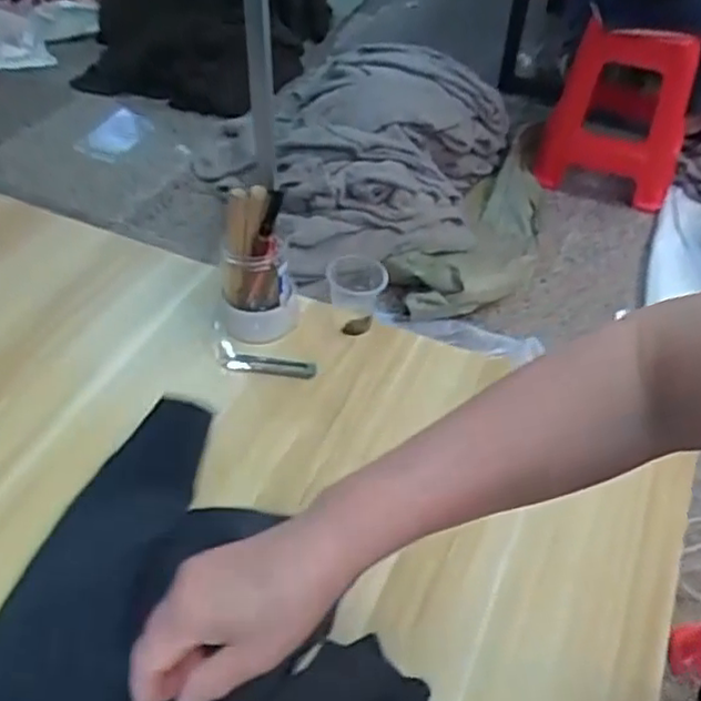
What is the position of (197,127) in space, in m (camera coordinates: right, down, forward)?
(-0.469, -0.688, 2.305)

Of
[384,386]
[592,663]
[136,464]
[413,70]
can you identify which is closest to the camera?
[592,663]

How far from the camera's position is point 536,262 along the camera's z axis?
207.7 centimetres

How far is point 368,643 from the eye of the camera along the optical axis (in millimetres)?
568

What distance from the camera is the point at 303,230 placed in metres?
1.941

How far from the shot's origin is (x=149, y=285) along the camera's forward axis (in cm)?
85.8

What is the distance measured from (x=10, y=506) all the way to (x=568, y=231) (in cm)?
187.9

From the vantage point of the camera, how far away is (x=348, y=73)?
2.275 metres

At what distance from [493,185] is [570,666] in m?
1.846

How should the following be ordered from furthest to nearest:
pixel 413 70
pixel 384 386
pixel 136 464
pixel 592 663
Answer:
1. pixel 413 70
2. pixel 384 386
3. pixel 136 464
4. pixel 592 663

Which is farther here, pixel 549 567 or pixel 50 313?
pixel 50 313

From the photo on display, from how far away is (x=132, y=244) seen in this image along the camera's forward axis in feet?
3.004

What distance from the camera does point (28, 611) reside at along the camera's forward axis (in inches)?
23.49

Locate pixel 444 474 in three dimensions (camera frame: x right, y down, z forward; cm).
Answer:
(4.7, 6.2, 37.5)

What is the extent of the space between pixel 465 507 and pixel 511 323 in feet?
5.179

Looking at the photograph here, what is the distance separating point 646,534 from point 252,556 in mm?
403

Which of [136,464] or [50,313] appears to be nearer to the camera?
[136,464]

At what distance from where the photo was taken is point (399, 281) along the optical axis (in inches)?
76.94

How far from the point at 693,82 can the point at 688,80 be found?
0.110ft

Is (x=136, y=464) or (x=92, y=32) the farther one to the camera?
(x=92, y=32)

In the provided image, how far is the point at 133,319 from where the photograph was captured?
828mm

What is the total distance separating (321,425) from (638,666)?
354 millimetres

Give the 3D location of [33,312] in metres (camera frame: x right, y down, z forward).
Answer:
(-0.337, -0.041, 0.796)
